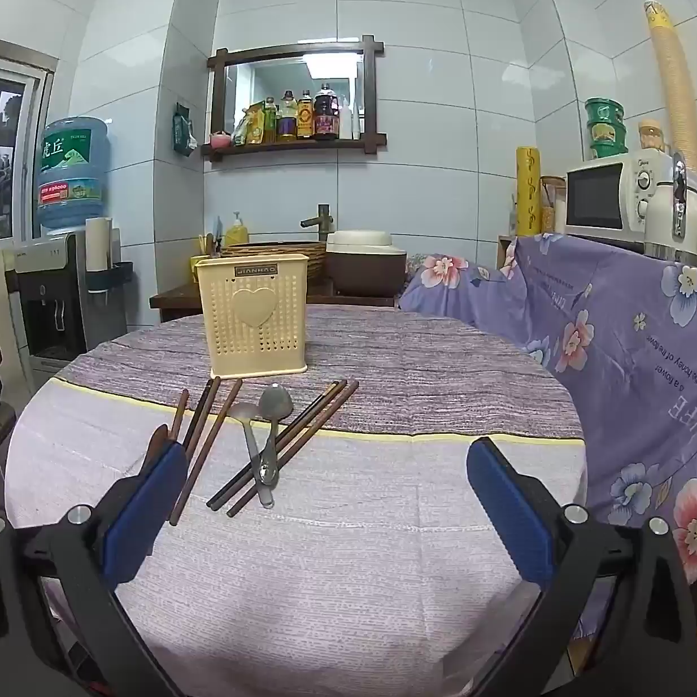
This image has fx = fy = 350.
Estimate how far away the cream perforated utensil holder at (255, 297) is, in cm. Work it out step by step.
Physical span ≈ 13.0 cm
Edges: (204, 319), (305, 313)
Span in pixels = √((305 - 204)² + (319 - 313)²) = 101 px
Depth = focal length × physical span / span in pixels = 350 × 13.0 / 101 = 45.0 cm
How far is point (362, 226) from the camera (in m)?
1.363
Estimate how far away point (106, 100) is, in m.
0.887
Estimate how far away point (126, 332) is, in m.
1.158
